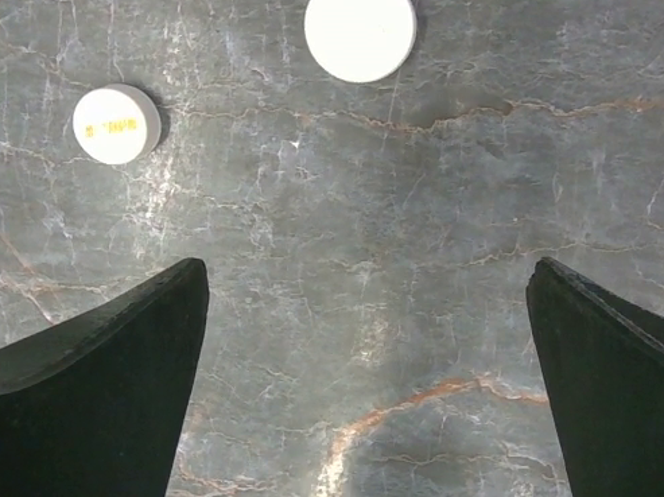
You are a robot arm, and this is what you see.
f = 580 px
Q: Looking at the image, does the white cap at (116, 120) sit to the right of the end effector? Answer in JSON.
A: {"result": false}
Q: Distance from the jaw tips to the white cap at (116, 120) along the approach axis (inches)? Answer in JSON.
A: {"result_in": 3.1}
